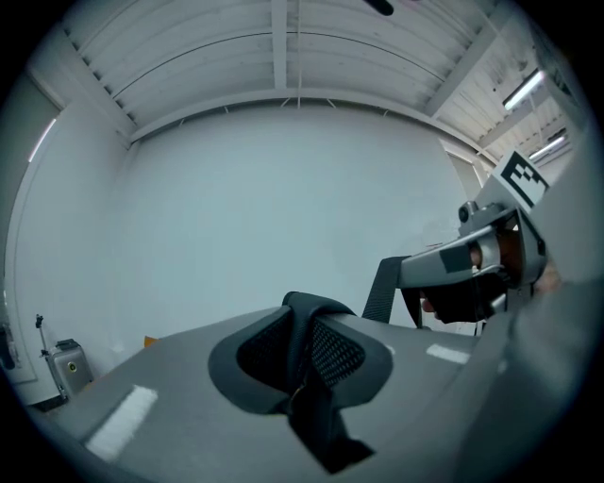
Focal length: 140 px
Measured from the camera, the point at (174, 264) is 79.8 centimetres away.
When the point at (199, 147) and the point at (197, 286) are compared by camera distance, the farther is the point at (199, 147).
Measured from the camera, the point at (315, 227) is 92.2 centimetres away.
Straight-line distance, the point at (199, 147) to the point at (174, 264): 106.7 centimetres.
